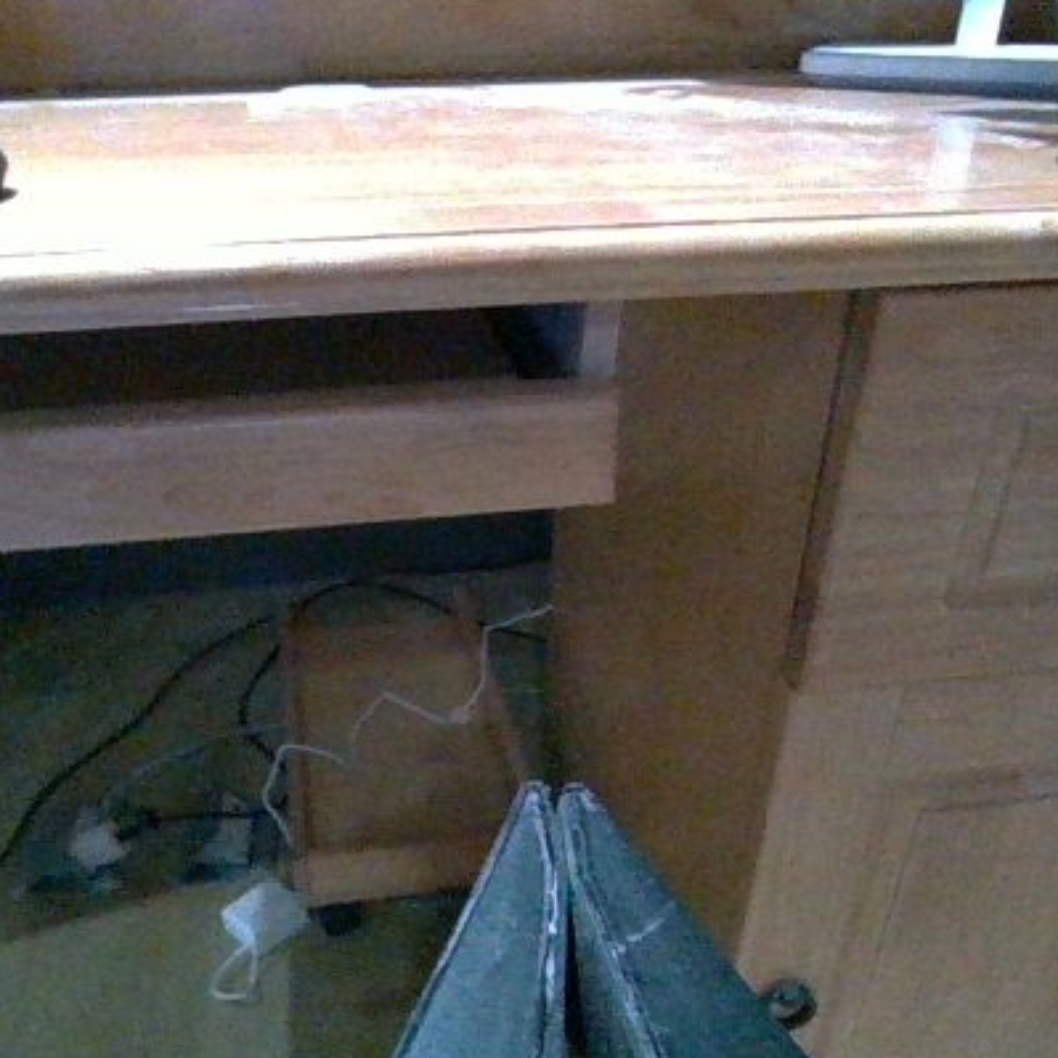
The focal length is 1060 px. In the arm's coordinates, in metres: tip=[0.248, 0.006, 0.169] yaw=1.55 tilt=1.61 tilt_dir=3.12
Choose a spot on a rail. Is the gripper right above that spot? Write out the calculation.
Rail: pixel (117, 470)
Where the gripper would land: (541, 955)
Offset right in the picture ≈ -0.132 m
Offset up in the picture ≈ 0.269 m
Picture right, in the arm's axes = (cos(yaw), sin(yaw)) = (cos(1.55), sin(1.55)) = (0.021, 1.000)
Picture up, in the arm's axes = (-sin(yaw), cos(yaw)) = (-1.000, 0.021)
Move = offset right × picture right + offset up × picture up = -0.132 × (0.021, 1.000) + 0.269 × (-1.000, 0.021) = (-0.272, -0.126) m
New position = tip + move = (0.248, 0.006) + (-0.272, -0.126) = (-0.024, -0.120) m
Length of the move = √((-0.272)² + (-0.126)²) = 0.300 m
Lined up (within 0.02 m)? 0.300 ≥ 0.02, so no
